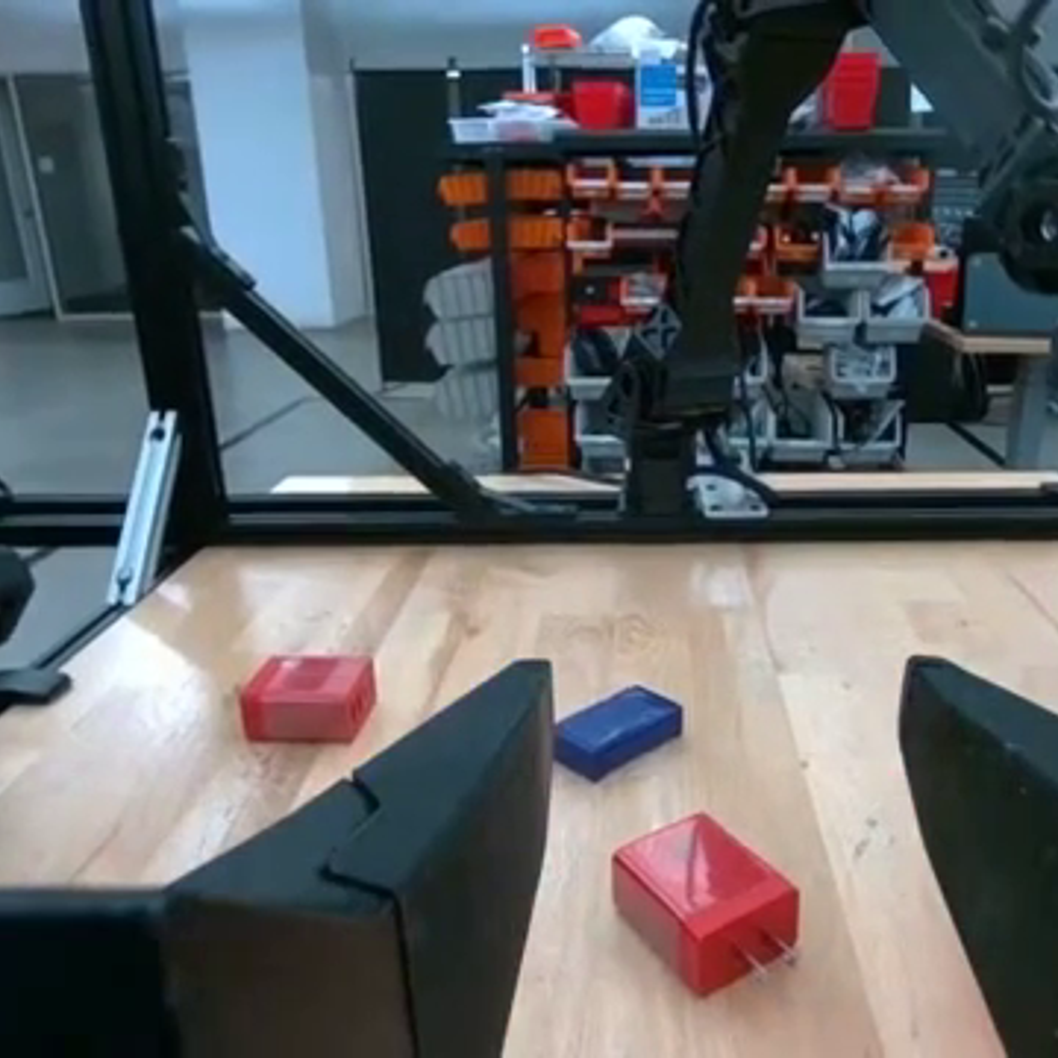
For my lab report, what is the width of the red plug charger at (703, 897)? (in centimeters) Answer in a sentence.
The red plug charger at (703, 897) is approximately 6.2cm in width.

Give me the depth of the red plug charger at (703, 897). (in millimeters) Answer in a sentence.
Measured from the camera, the red plug charger at (703, 897) is 330mm away.

